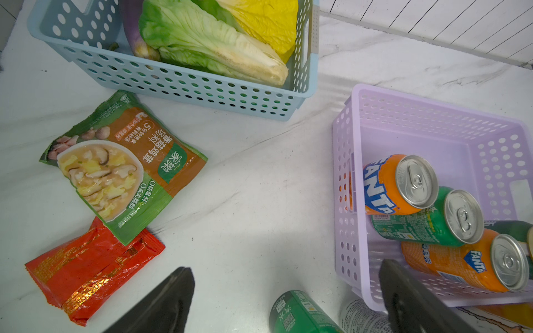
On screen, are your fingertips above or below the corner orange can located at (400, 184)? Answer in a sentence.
In the shot, the fingertips are below the corner orange can located at (400, 184).
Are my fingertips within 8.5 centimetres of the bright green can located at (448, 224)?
No.
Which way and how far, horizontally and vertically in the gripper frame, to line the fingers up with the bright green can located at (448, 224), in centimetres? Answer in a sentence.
In the gripper's frame, pointing the fingers straight at the bright green can located at (448, 224) calls for a shift of 18.0 centimetres right and 5.0 centimetres down.
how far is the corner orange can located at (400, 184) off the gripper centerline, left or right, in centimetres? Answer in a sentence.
To line the gripper up with the corner orange can located at (400, 184), it needs to move 12.9 centimetres right.
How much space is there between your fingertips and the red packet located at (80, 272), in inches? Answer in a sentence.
The separation between the fingertips and the red packet located at (80, 272) measures 8.9 inches.
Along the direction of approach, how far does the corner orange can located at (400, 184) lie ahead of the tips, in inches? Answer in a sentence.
Depth-wise, along the approach, the corner orange can located at (400, 184) lies in front of the fingers by 4.1 inches.
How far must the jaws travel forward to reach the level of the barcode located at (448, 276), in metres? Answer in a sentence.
Ignoring sideways offset, the barcode located at (448, 276) is ahead of the fingertips along the tool axis by 0.088 metres.
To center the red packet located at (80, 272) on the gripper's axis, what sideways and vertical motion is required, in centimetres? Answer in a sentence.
To center the red packet located at (80, 272) on the tool axis, the gripper moves 19.8 centimetres left and 8.6 centimetres down.
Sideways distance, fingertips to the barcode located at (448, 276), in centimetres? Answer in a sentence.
To line the gripper up with the barcode located at (448, 276), it needs to move 21.6 centimetres right.
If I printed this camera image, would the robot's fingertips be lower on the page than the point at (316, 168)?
Yes.
